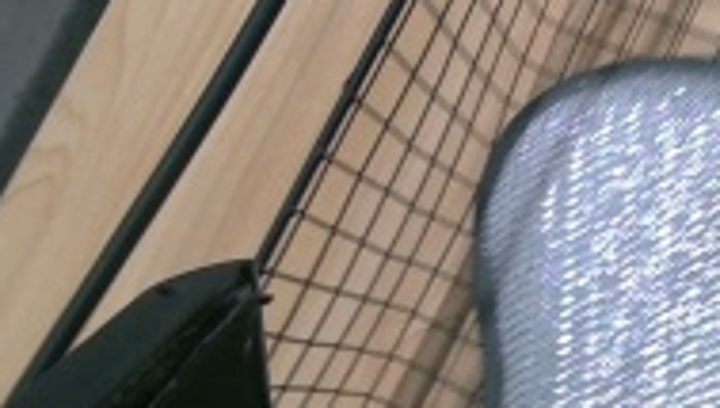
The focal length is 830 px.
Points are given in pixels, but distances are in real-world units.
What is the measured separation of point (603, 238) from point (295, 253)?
0.107 m

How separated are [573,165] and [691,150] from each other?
0.030 meters

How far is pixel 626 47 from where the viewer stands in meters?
0.229

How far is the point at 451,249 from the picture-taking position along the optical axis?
0.242 m

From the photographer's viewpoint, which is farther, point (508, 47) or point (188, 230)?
point (188, 230)

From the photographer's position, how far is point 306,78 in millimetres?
286

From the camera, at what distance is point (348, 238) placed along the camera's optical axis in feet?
0.855

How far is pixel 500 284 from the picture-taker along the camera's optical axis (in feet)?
0.690

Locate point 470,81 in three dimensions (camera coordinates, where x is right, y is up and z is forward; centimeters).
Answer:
(3.4, 3.7, 25.3)

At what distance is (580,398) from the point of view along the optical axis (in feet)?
0.626

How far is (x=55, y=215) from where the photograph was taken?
0.330m

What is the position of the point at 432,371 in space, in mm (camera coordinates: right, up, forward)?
(21, -48, 235)

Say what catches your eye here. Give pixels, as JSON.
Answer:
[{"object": "wire basket", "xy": [440, 24]}]

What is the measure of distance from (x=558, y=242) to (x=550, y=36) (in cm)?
7.2

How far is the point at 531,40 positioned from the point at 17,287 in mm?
210

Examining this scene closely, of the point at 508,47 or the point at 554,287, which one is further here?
the point at 508,47

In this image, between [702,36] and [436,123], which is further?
[436,123]

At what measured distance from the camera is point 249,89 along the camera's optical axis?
29.8cm
